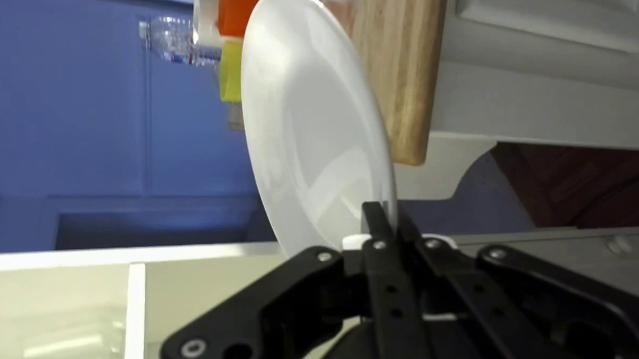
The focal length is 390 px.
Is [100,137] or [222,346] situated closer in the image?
[222,346]

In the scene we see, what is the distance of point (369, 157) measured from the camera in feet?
0.615

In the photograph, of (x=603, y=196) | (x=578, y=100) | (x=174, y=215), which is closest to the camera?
(x=578, y=100)

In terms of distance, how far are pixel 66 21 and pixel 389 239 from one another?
2.197 m

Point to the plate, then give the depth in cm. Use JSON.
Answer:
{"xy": [316, 110], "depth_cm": 21.1}

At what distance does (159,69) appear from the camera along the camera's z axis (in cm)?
210.0

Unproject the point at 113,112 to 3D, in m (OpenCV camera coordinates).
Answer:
(-1.151, -0.375, 2.179)

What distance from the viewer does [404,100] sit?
27.8 cm

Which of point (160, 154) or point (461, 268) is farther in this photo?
point (160, 154)

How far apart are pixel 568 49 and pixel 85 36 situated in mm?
2120

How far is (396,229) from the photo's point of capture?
15.1 cm

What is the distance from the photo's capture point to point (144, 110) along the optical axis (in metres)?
2.224

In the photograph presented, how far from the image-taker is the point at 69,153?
7.507 feet

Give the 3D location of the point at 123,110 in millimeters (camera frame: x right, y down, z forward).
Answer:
(-1099, -386, 2189)

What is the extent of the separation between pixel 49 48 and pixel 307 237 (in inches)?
85.77

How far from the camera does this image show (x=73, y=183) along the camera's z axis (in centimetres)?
244.6

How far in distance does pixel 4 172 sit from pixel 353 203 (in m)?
2.783

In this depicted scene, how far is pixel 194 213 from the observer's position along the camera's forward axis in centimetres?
293.5
